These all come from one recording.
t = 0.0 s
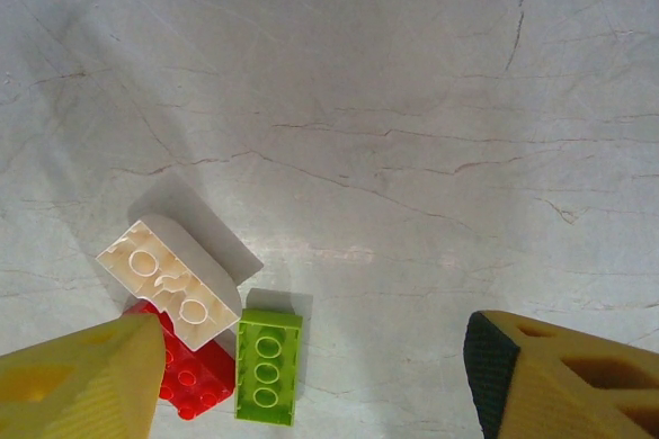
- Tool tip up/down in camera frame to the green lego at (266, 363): Down.
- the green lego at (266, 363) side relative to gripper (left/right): Left.
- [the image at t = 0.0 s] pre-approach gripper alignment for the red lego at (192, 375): Left: 6 cm / down: 11 cm.
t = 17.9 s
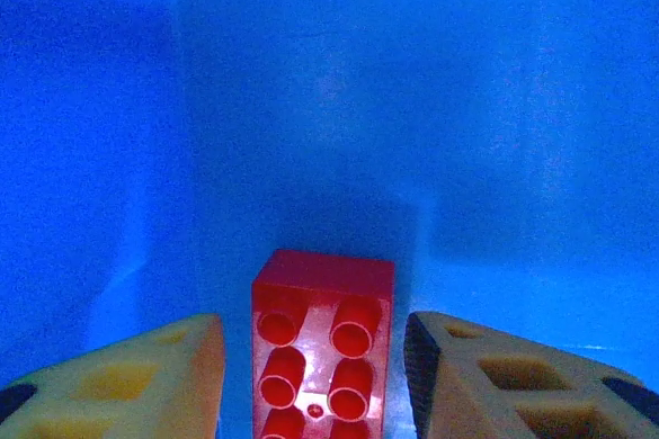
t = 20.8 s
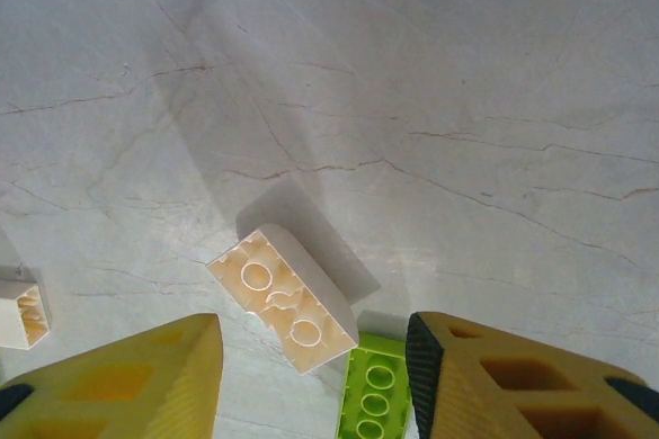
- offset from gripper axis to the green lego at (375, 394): Right: 3 cm / down: 11 cm.
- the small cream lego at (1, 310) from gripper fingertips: 21 cm.
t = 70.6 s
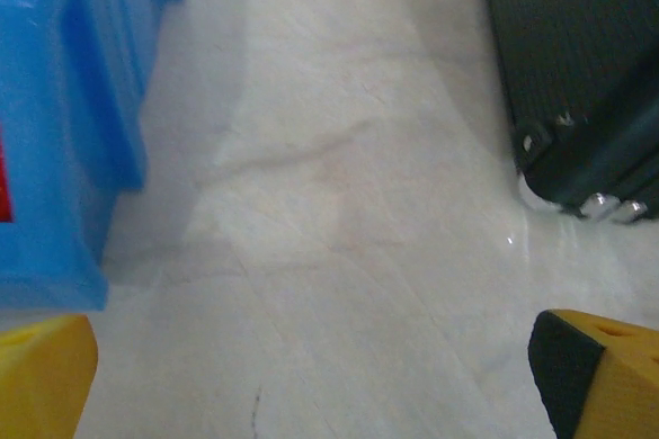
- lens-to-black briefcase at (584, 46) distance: 17 cm.
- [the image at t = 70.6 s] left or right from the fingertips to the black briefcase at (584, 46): Right.
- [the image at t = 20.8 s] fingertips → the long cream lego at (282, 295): 9 cm.
